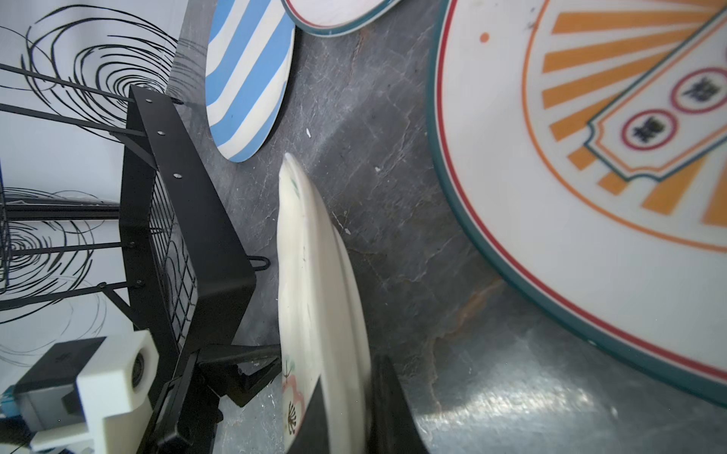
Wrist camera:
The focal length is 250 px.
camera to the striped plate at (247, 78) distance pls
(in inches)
It's 10.9 in away.
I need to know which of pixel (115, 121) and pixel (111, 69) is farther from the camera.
I think pixel (115, 121).
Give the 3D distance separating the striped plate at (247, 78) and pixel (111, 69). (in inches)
Straight line: 18.2 in.
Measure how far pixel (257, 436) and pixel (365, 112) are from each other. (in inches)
Estimated: 14.0 in.
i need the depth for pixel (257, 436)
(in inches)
It's about 12.0 in away.
